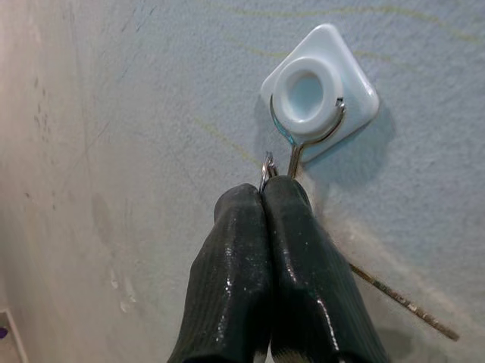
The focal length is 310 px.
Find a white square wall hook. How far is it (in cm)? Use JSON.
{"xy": [320, 73], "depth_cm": 10.9}
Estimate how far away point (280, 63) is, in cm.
12.6
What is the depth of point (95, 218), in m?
0.333
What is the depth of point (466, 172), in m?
0.088
